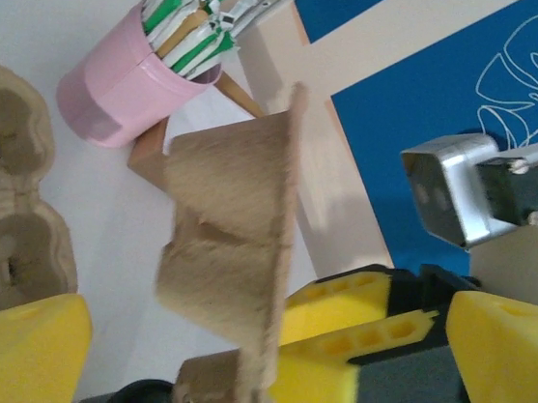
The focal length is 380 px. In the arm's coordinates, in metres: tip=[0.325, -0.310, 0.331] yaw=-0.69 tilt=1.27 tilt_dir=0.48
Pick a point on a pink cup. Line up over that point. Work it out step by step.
Pink cup: pixel (122, 95)
Going straight down, the gripper lands: left of the picture
Offset right in the picture: about 0.035 m
Offset up in the picture: about 0.252 m
Picture right, in the arm's axes = (cos(yaw), sin(yaw)) = (cos(-0.69), sin(-0.69)) = (0.771, -0.637)
Picture up, in the arm's axes = (-sin(yaw), cos(yaw)) = (0.637, 0.771)
Move = offset right * picture right + offset up * picture up = 0.035 * (0.771, -0.637) + 0.252 * (0.637, 0.771) = (0.188, 0.172) m
New position = tip + move = (0.325, -0.310) + (0.188, 0.172) = (0.513, -0.138) m
Distance to move = sqrt(0.188^2 + 0.172^2) = 0.255 m
Lined up already (within 0.02 m)? 0.255 >= 0.02, so no
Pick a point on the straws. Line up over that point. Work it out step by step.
Straws: pixel (190, 16)
Going straight down, the gripper lands: left of the picture
Offset right in the picture: about 0.017 m
Offset up in the picture: about 0.237 m
Picture right, in the arm's axes = (cos(yaw), sin(yaw)) = (cos(-0.69), sin(-0.69)) = (0.771, -0.637)
Picture up, in the arm's axes = (-sin(yaw), cos(yaw)) = (0.637, 0.771)
Move = offset right * picture right + offset up * picture up = 0.017 * (0.771, -0.637) + 0.237 * (0.637, 0.771) = (0.164, 0.172) m
New position = tip + move = (0.325, -0.310) + (0.164, 0.172) = (0.489, -0.138) m
Distance to move = sqrt(0.164^2 + 0.172^2) = 0.238 m
Lined up already (within 0.02 m)? 0.238 >= 0.02, so no
